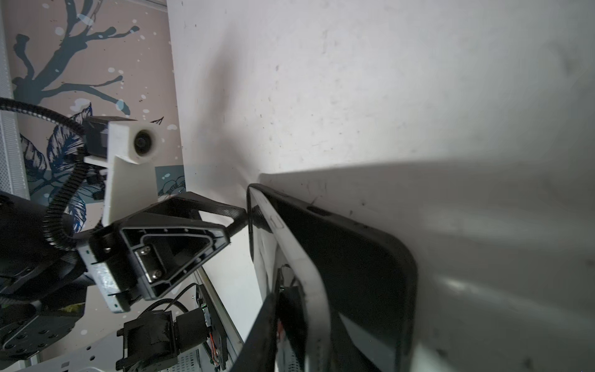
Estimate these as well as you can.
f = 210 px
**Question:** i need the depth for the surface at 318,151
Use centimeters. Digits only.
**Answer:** 11.9

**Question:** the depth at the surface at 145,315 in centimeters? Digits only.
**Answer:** 40.3

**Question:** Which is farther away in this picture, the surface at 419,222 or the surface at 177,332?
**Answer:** surface at 177,332

